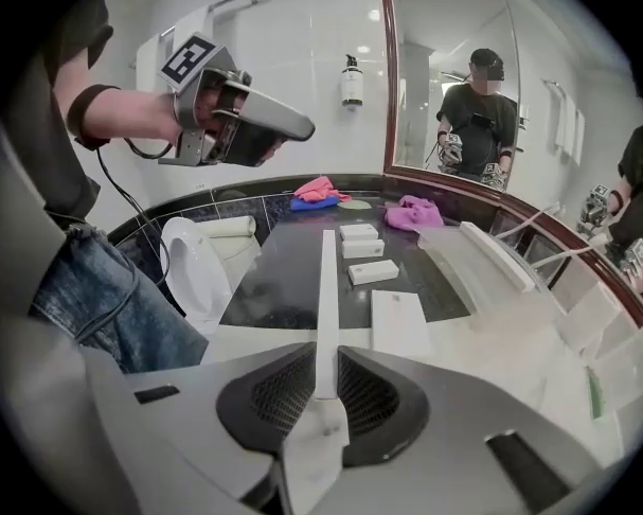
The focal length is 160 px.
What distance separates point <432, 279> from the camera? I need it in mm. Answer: about 221 mm
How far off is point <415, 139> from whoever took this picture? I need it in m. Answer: about 1.201 m
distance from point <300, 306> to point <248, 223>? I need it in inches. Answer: about 21.1 in
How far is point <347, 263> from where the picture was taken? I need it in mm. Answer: about 267 mm
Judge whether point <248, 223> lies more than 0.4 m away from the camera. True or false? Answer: true
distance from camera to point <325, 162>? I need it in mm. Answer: about 523 mm
